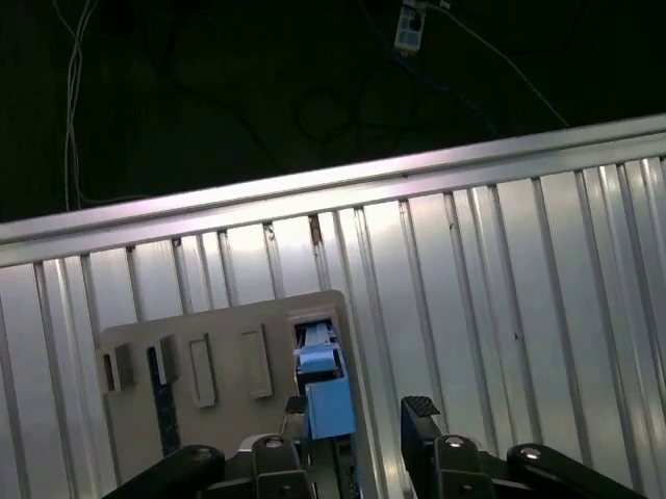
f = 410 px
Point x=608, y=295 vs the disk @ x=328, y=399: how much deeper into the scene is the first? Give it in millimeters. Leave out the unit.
167
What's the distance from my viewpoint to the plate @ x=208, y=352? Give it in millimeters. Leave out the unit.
340
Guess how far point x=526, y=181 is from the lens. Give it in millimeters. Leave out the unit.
365
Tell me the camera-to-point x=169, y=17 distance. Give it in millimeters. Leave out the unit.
1202
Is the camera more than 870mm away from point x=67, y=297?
no
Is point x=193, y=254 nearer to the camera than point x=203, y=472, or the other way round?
point x=203, y=472
